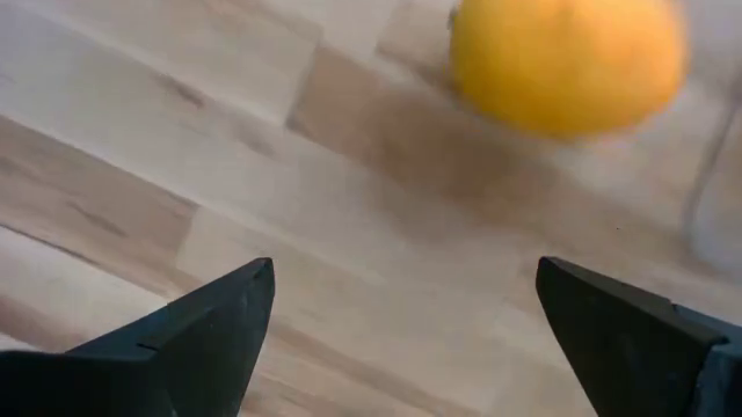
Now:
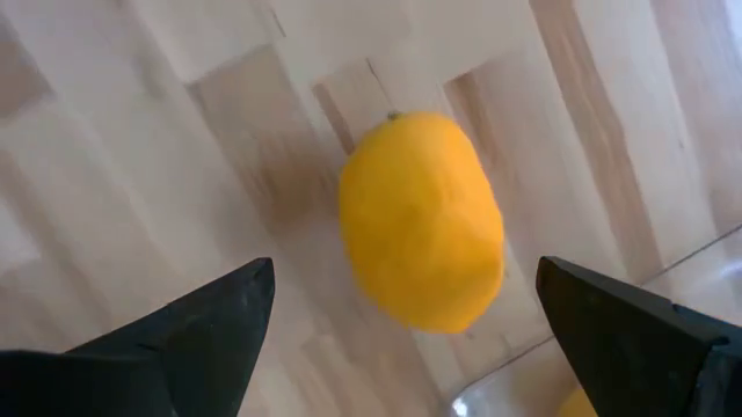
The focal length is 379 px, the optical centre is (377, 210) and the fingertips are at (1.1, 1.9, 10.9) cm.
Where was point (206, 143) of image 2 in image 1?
[327, 158]
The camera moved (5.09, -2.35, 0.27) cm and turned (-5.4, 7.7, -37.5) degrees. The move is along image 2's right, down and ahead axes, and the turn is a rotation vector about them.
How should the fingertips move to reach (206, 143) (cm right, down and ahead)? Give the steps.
In image 1: (327, 158)
Lens distortion: small
With the camera's turn undone = (327, 158) rotated by (5.4, -7.7, 37.5) degrees = (332, 85)
Parallax in x = 332 - 206 = 126 px
Pixels from centre = 332 - 377 = -45 px
Depth = (focal length × move right - pixels from centre × move ahead) / parallax = (379 × 5.09 - (-45) × 0.27) / 126 = (1929.11 - (-12.15)) / 126 = 1941.26 / 126 = 15.4 cm
Right of the camera = (x - centre x) × depth / focal length = (206 - 377) × 15.4 / 379 = -6.9 cm
Down from the camera = (y - centre y) × depth / focal length = (143 - 210) × 15.4 / 379 = -2.7 cm
From the fingertips = (right, down, depth) - fingertips = (-6.9, -2.7, 15.4) - (1.1, 1.9, 10.9) = (-8.0, -4.6, 4.5) cm
Between the fingers? no
